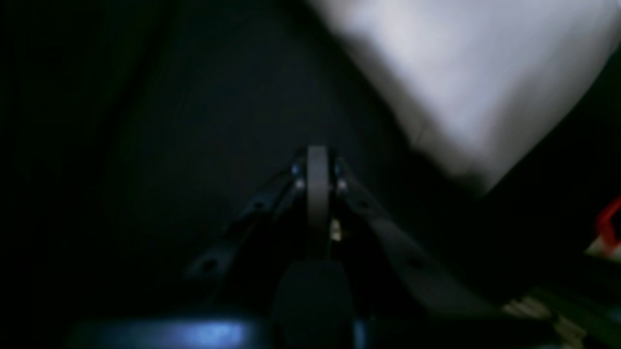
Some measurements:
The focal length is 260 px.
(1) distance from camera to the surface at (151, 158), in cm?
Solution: The depth is 19.3 cm.
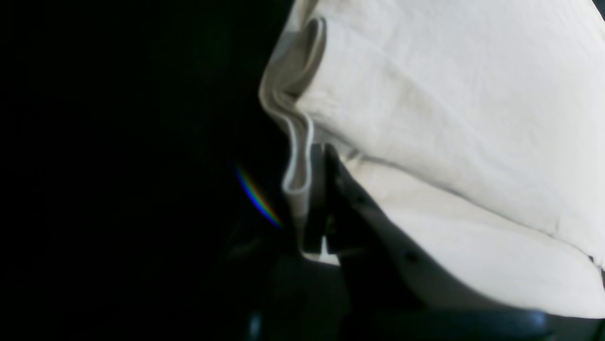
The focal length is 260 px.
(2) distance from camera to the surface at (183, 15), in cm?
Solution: The depth is 10.4 cm.
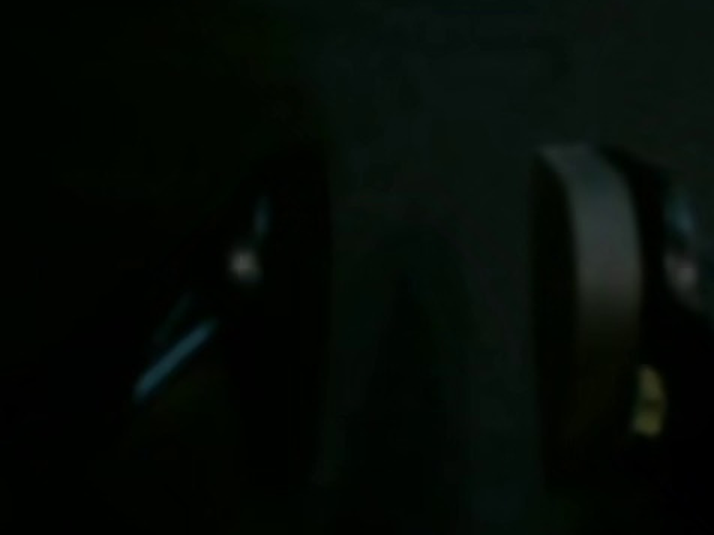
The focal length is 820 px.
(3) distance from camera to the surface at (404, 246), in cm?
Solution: The depth is 15.3 cm.
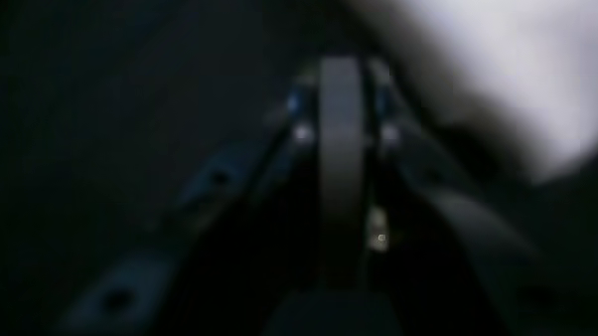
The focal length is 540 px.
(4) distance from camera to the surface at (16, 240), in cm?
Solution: The depth is 23.5 cm.
